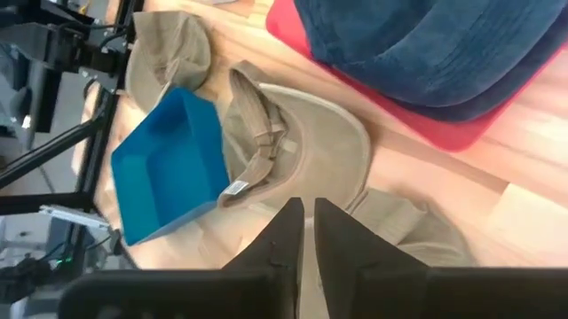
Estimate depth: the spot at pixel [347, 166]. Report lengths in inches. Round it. 13 inches
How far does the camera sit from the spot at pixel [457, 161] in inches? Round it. 11 inches
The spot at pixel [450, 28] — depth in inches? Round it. 9 inches
